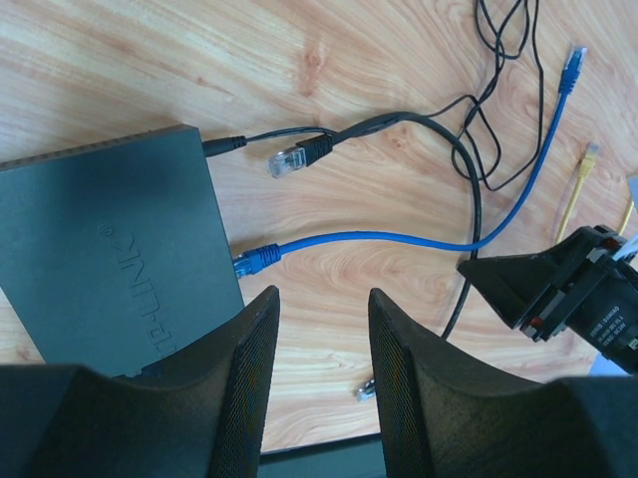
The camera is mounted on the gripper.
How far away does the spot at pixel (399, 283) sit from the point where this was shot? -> About 13.6 in from the camera.
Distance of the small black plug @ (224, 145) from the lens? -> Roughly 8.0 in from the viewpoint.
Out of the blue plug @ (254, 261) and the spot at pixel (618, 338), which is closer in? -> The blue plug @ (254, 261) is the nearer one.
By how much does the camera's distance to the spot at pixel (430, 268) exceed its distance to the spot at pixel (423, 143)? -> 2.2 in more distance.
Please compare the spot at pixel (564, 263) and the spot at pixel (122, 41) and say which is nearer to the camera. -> The spot at pixel (122, 41) is in front.
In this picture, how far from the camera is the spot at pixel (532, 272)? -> Its depth is about 12.5 in.
